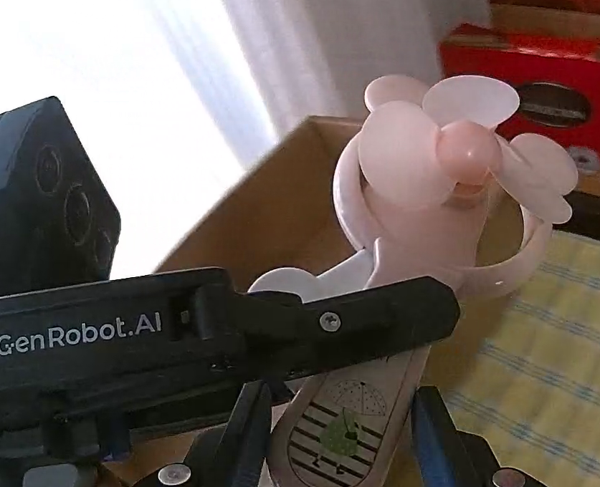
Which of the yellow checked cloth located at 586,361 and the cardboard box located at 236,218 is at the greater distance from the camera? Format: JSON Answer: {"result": "cardboard box"}
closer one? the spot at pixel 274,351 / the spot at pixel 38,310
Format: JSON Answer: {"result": "spot at pixel 38,310"}
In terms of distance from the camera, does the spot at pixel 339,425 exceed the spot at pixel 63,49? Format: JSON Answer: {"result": false}
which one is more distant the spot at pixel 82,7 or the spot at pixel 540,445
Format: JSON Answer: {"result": "spot at pixel 82,7"}
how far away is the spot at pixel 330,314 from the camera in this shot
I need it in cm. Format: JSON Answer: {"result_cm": 10.9}
